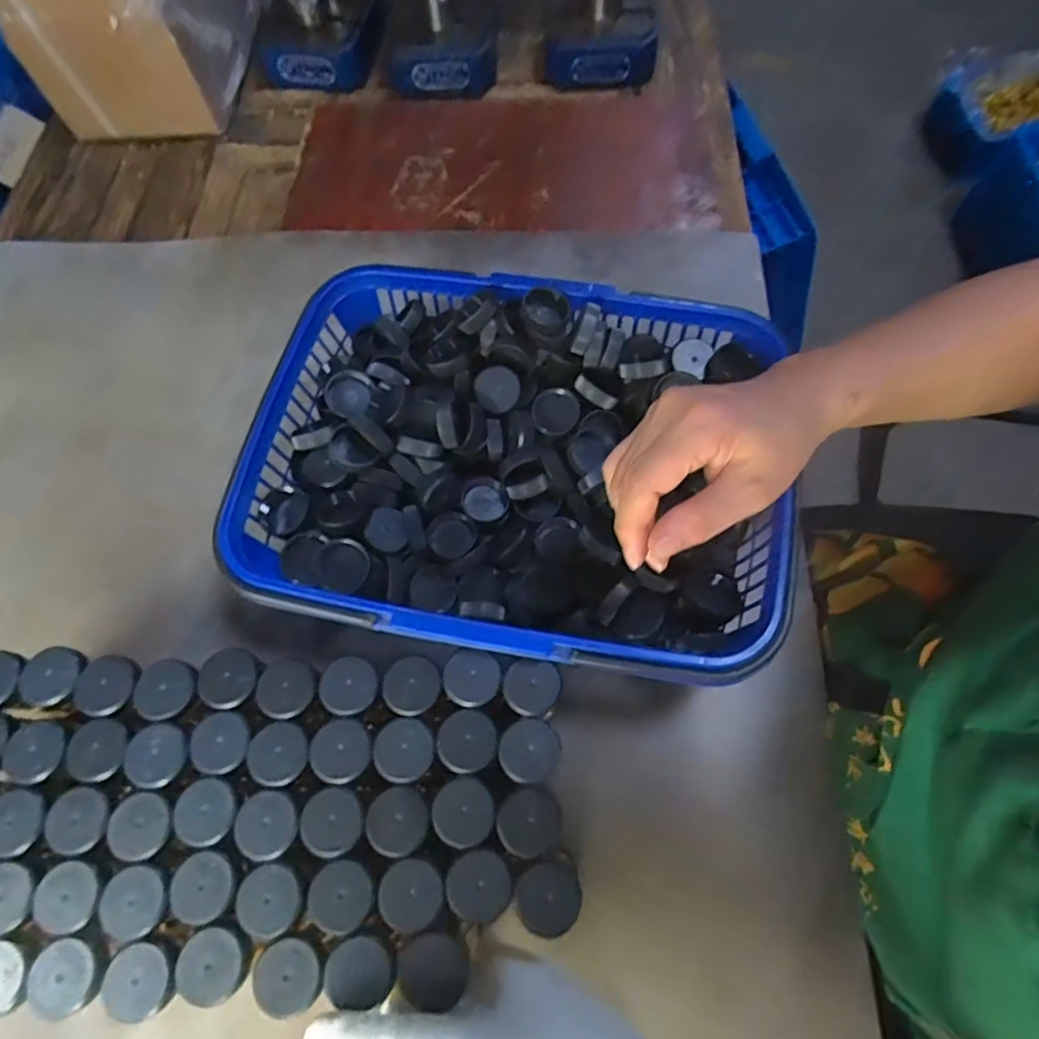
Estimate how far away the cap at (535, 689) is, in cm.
34.5
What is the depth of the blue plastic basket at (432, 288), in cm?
42.9
